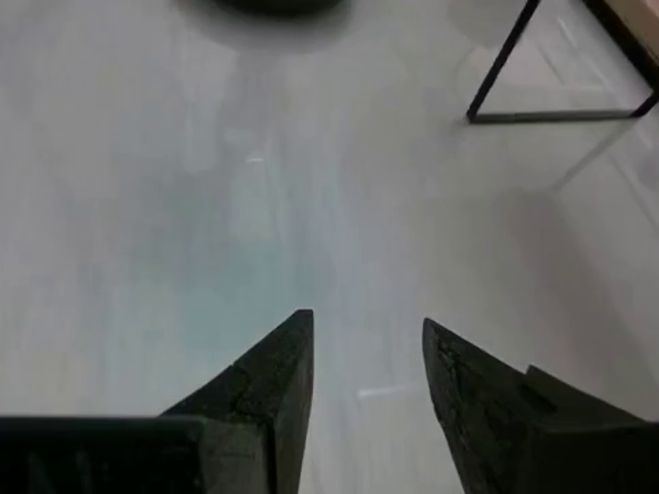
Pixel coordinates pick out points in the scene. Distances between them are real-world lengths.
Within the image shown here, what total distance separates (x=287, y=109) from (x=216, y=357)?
202mm

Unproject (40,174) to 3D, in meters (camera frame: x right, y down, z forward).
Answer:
(-0.181, -0.045, 0.272)

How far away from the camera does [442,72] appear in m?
0.41

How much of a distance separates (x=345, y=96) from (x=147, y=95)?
0.15 m

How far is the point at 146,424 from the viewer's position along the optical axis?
3.7 cm

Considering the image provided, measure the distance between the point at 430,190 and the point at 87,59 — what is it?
0.911ft

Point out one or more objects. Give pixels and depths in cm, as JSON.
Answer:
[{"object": "shelf leg", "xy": [500, 62], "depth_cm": 33.8}]

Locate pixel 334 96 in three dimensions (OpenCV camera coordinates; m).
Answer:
(0.004, -0.123, 0.366)

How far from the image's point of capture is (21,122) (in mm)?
290

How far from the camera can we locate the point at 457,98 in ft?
1.31

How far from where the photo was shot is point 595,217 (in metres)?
0.35

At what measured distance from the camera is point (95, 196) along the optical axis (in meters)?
0.27

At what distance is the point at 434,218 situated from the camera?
1.050ft

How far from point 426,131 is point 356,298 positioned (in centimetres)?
16.9

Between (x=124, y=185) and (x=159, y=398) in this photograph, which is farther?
(x=124, y=185)

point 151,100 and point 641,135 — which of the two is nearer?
point 151,100

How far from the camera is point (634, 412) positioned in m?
0.27

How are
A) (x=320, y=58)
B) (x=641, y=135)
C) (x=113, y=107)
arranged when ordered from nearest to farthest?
(x=113, y=107), (x=320, y=58), (x=641, y=135)
